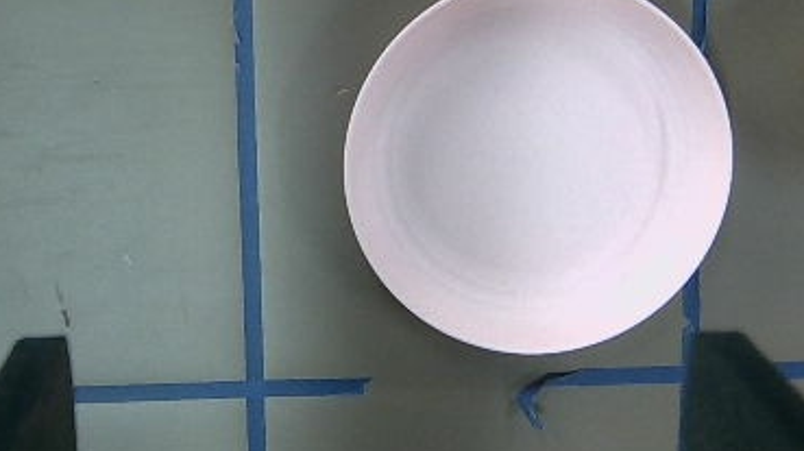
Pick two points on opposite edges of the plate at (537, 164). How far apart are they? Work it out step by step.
True size ≈ 19.5 cm
Edge pixels: (345, 164), (733, 164)
Size in pixels = 733 - 345 = 388 px
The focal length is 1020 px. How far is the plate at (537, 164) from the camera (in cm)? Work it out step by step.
Distance from the camera = focal length × true size / size in pixels = 1020 × 19.5 / 388 = 51.3 cm
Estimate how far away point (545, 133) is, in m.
0.530
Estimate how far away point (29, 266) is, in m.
0.544
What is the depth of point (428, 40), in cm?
50.9
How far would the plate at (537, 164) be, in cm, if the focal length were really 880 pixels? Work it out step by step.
Distance from the camera = focal length × true size / size in pixels = 880 × 19.5 / 388 = 44.2 cm
